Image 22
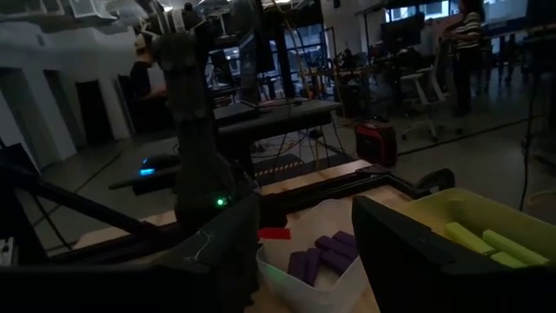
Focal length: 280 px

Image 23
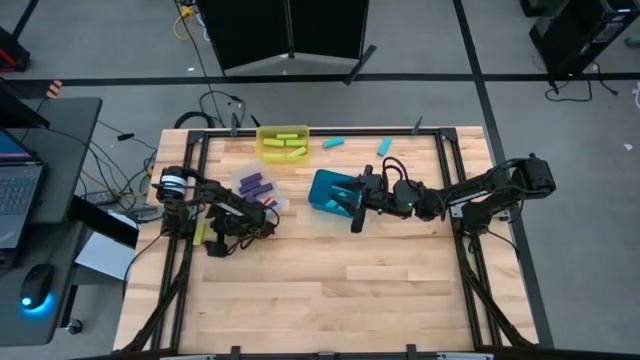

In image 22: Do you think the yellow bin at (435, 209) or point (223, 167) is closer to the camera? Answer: Point (223, 167)
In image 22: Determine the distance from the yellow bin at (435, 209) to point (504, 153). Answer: About 2.80 meters
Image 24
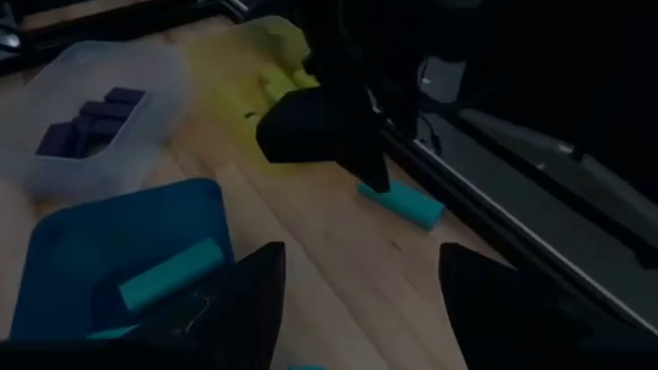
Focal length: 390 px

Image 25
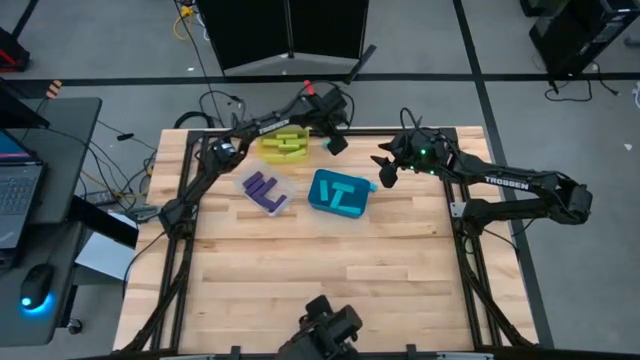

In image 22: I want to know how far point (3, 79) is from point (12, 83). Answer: About 0.10 meters
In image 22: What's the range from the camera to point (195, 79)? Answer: About 0.32 meters
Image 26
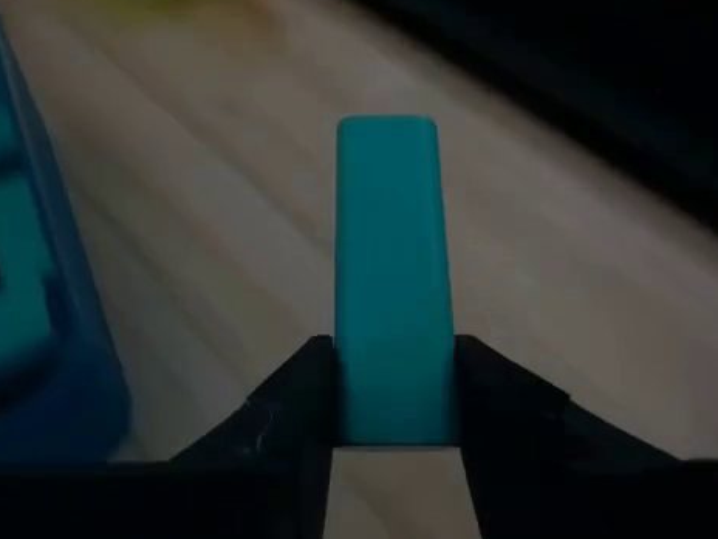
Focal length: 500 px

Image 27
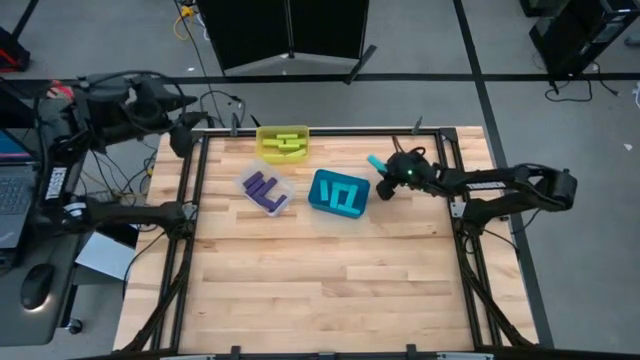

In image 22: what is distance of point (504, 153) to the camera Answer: About 2.57 meters
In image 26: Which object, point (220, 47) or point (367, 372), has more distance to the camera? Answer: Point (220, 47)
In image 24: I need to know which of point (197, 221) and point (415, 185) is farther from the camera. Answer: Point (415, 185)
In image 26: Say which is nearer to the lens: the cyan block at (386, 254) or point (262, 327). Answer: The cyan block at (386, 254)
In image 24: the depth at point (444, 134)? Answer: About 1.76 meters
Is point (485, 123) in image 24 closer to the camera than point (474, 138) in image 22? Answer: Yep
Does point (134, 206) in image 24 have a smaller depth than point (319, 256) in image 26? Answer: Nope
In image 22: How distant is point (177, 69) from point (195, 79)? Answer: About 0.02 meters
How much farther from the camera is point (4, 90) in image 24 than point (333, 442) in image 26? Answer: 0.40 meters
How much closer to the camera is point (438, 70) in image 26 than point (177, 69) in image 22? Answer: 0.05 meters
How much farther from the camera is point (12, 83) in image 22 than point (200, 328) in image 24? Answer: 4.26 meters
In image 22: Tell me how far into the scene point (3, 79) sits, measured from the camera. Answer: About 4.26 meters
